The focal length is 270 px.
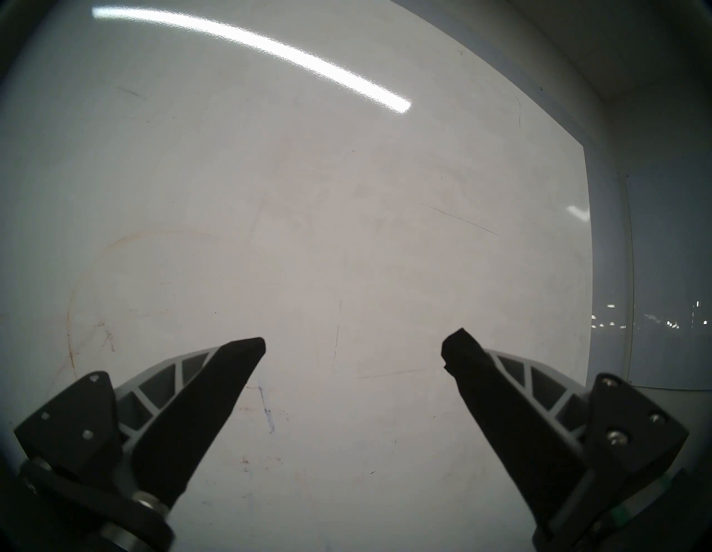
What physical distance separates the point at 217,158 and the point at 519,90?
489mm

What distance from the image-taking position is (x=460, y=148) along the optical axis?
0.33 m

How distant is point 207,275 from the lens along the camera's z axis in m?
0.21

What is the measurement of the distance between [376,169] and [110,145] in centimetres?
24.1

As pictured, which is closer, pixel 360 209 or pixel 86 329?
pixel 86 329

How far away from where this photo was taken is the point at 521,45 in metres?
0.98

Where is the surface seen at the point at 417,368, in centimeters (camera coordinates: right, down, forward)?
(6.8, 10.1, 27.5)

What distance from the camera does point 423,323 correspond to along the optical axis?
282 millimetres

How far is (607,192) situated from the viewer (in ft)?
3.72

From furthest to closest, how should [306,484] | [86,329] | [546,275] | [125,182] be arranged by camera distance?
[546,275] → [306,484] → [125,182] → [86,329]

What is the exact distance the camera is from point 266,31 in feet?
0.79

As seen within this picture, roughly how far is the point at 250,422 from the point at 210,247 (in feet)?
0.48

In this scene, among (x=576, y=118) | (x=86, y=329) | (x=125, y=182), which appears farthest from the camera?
(x=576, y=118)

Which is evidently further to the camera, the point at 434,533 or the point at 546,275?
the point at 546,275

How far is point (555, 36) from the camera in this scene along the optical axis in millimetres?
1050

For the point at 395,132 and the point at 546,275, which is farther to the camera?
the point at 546,275

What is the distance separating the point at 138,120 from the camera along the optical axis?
0.633 feet

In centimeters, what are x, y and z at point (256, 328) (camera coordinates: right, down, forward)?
(-7.8, 4.8, 21.8)

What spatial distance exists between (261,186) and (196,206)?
2.18 inches

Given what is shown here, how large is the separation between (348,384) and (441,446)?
0.461ft

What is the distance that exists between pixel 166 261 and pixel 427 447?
0.31 meters

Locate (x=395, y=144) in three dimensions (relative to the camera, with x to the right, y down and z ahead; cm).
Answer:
(4.7, -13.8, 28.9)

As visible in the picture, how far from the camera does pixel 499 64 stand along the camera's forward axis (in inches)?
34.36
